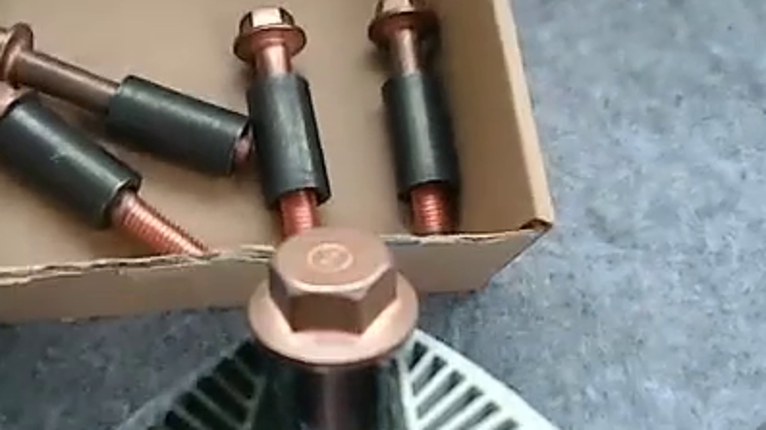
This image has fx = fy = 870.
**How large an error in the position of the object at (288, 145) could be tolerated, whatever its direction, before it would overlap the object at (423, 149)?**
roughly 0.020 metres

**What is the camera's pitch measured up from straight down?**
roughly 25 degrees

